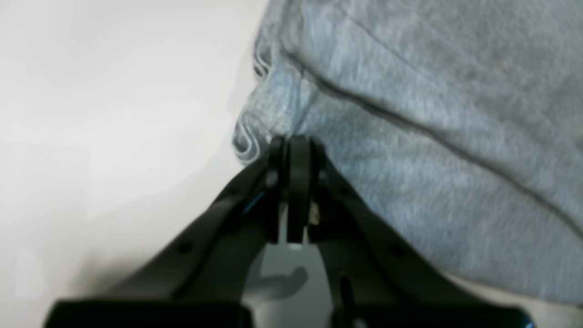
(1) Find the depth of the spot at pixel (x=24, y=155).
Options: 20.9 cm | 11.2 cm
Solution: 11.2 cm
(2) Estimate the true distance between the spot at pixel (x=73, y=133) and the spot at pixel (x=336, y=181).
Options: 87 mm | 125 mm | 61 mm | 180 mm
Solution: 125 mm
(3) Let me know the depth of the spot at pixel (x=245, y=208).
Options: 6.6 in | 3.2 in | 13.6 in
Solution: 3.2 in
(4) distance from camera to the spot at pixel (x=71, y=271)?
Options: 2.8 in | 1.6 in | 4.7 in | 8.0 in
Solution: 4.7 in
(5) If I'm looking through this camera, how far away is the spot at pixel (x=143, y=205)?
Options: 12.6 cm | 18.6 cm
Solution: 12.6 cm
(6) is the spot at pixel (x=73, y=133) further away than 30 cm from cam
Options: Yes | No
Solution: No
